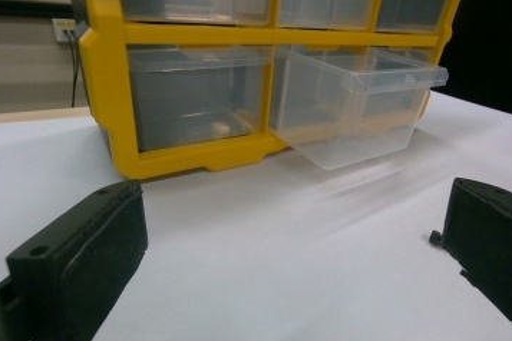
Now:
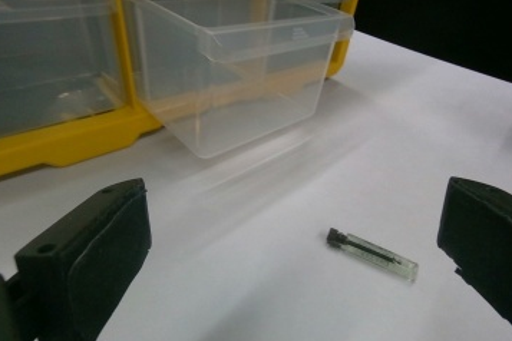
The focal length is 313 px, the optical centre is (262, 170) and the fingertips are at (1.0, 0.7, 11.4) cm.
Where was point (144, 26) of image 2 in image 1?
[289, 73]
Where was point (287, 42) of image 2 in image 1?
[400, 84]
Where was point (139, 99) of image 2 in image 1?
[270, 127]
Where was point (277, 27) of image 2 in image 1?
[395, 73]
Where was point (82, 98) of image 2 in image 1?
[225, 125]
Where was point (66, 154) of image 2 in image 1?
[219, 161]
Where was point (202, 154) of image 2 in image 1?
[326, 166]
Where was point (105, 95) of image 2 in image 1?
[241, 124]
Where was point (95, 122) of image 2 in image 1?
[239, 141]
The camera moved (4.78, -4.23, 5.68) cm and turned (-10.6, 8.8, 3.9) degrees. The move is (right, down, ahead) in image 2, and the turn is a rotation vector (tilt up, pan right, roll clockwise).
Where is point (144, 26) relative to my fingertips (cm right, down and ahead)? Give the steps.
Match in image 1: (289, 73)
Lens distortion: small
Without the rotation = (289, 73) rotated by (10.6, -8.8, -3.9) degrees = (232, 5)
Parallax in x = 232 − 144 = 88 px
Pixels from centre = 232 − 262 = -30 px
Depth = (focal length × move right − pixels from centre × move ahead) / parallax = (313 × 4.78 − (-30) × 5.68) / 88 = (1496.14 − (-170.4)) / 88 = 1666.54 / 88 = 18.9 cm
Right of the camera ≈ -7.3 cm
Down from the camera ≈ -8.9 cm
From the fingertips = (right, down, depth) − fingertips = (-7.3, -8.9, 18.9) − (1.0, 0.7, 11.4) = (-8.3, -9.6, 7.5) cm
Between the fingers? no
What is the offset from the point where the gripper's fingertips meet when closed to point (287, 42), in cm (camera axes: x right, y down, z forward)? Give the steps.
Match in image 1: (400, 84)
Lens distortion: small
Without the rotation = (400, 84) rotated by (10.6, -8.8, -3.9) degrees = (345, 16)
Parallax in x = 345 − 287 = 58 px
Pixels from centre = 345 − 262 = 83 px
Depth = (focal length × move right − pixels from centre × move ahead) / parallax = (313 × 4.78 − 83 × 5.68) / 58 = (1496.14 − 471.44) / 58 = 1024.7 / 58 = 17.7 cm
Right of the camera = (x − centre x) × depth / focal length = (287 − 262) × 17.7 / 313 = 1.4 cm
Down from the camera = (y − centre y) × depth / focal length = (42 − 170) × 17.7 / 313 = -7.2 cm
From the fingertips = (right, down, depth) − fingertips = (1.4, -7.2, 17.7) − (1.0, 0.7, 11.4) = (0.4, -7.9, 6.3) cm
Between the fingers? no
